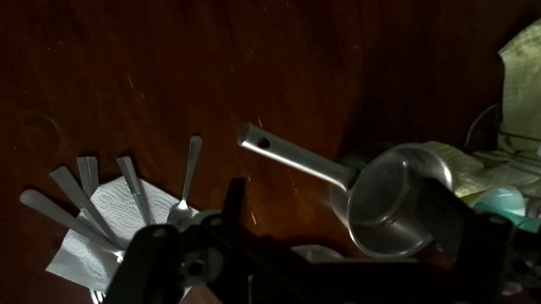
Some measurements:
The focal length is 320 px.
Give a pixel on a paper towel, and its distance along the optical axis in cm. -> x=123, y=200, 37.6 cm
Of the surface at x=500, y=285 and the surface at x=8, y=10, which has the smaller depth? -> The surface at x=500, y=285
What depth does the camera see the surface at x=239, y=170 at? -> About 40.9 cm
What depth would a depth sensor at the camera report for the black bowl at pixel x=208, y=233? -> I'd need a view that shows the black bowl, and this one doesn't.
